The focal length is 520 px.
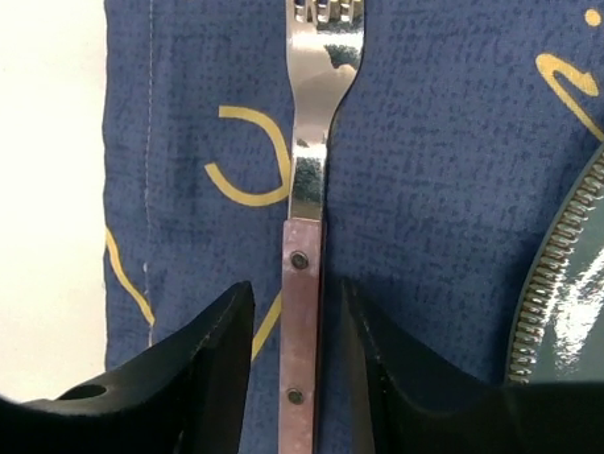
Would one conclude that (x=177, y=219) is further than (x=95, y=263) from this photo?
No

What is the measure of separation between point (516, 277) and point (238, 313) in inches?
2.81

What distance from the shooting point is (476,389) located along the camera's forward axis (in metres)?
0.073

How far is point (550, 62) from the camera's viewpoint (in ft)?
0.391

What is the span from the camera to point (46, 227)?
0.696ft

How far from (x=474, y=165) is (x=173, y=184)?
9.7 cm

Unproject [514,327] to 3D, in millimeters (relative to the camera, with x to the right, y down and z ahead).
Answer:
(53, 25, 127)

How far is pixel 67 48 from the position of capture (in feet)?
0.623

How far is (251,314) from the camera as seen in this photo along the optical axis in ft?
0.492

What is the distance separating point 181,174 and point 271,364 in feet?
0.228

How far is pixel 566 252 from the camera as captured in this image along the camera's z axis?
0.119m

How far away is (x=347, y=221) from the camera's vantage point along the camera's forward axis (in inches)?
5.93

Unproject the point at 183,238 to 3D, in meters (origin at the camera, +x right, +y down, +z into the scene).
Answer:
(-0.040, 0.004, 0.179)

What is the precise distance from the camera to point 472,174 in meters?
0.132

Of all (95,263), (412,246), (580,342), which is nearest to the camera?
(580,342)

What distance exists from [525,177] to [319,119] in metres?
0.057

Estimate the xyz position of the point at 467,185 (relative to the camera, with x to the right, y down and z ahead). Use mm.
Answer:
(43, -11, 133)

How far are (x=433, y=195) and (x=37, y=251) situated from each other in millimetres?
166

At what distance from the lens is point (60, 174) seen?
0.203m

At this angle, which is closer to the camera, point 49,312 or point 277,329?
point 277,329

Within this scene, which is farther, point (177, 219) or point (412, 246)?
point (177, 219)

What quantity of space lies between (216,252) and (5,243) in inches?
4.37

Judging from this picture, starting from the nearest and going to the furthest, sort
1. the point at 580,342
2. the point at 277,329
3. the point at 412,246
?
1. the point at 580,342
2. the point at 412,246
3. the point at 277,329
